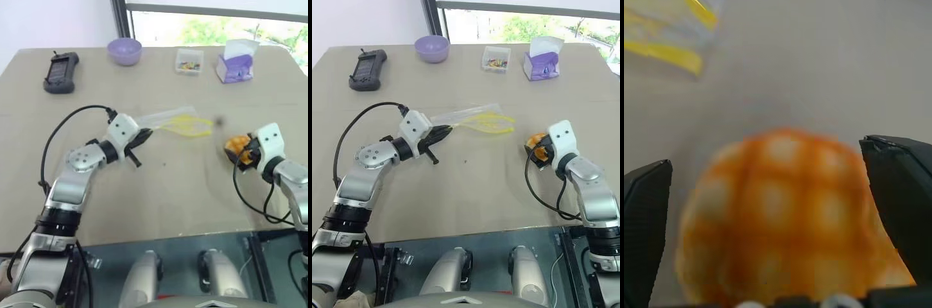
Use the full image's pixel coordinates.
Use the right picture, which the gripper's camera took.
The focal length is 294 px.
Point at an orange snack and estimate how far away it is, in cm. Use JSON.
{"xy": [784, 222], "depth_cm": 8.7}
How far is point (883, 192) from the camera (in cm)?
8.7
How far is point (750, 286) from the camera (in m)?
0.082
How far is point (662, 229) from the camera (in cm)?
8.9
